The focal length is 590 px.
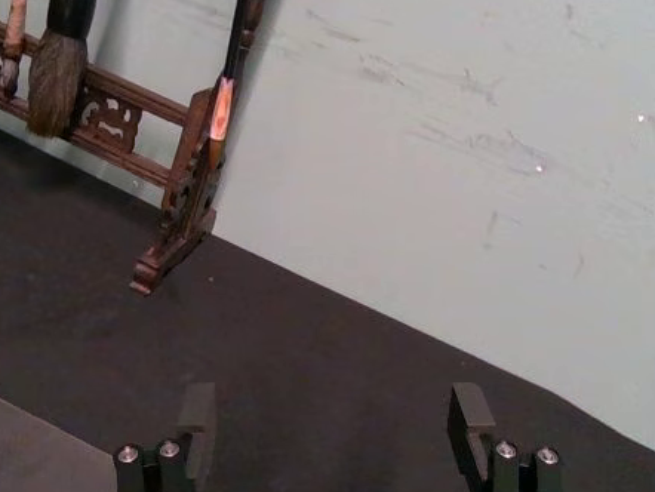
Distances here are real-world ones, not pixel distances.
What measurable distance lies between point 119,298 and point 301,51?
0.640ft

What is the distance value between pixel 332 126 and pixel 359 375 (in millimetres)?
164

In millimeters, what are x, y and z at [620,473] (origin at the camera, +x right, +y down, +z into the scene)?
(186, 145, 383)

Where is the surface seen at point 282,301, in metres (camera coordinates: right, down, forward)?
(-0.032, 0.038, 0.406)

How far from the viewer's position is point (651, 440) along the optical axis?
421 mm

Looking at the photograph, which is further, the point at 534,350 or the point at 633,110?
the point at 534,350

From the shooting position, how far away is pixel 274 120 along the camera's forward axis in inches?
15.74

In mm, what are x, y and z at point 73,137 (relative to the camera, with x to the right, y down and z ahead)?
(-170, -73, 379)

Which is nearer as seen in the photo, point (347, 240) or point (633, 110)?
point (633, 110)

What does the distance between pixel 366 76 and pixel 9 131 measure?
29.6cm

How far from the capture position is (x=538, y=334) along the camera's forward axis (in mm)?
414

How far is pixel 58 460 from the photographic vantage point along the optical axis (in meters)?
0.252

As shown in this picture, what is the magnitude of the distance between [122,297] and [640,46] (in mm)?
336

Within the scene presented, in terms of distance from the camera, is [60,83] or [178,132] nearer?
[60,83]

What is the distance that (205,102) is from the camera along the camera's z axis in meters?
0.345

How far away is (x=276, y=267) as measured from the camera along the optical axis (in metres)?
0.439

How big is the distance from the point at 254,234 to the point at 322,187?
0.067 meters

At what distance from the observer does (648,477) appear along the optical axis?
390mm

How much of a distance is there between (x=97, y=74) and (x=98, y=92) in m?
0.012

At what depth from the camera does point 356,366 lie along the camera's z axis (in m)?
0.376

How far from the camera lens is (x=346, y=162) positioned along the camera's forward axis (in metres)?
0.399
